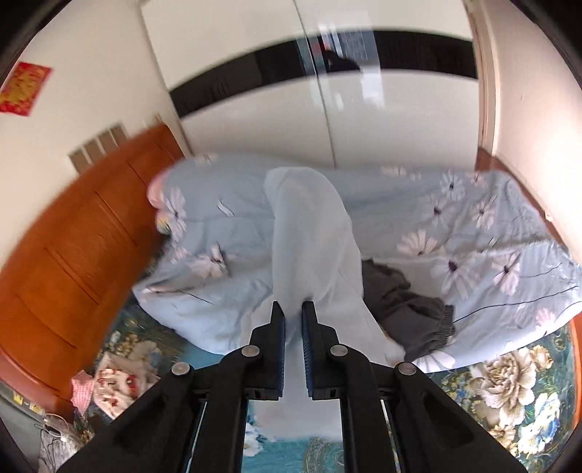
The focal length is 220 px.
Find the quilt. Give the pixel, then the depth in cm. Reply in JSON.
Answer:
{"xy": [473, 233], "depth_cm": 60.0}

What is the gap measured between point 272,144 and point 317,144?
25.3 centimetres

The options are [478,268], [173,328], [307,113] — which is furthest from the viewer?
[307,113]

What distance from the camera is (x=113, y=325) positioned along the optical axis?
79.8 cm

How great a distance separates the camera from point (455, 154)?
0.847m

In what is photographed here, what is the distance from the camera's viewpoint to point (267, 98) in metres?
0.963

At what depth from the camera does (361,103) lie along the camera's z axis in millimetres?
888

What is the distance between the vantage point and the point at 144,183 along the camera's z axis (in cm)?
95.7

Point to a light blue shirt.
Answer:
(314, 242)

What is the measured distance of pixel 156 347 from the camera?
2.353 ft

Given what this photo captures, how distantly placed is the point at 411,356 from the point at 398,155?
0.984 metres

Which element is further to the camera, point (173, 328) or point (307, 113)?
point (307, 113)

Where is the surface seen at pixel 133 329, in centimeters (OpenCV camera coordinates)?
(-72.8, 37.9, 79.9)

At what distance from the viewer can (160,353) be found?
0.694 meters

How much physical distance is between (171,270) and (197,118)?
88.8 cm

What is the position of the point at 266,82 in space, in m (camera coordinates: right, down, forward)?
(-0.117, -0.851, 0.905)

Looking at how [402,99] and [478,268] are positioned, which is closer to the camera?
[478,268]

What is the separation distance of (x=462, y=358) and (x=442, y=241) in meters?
0.409

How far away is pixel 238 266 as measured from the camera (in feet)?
2.624
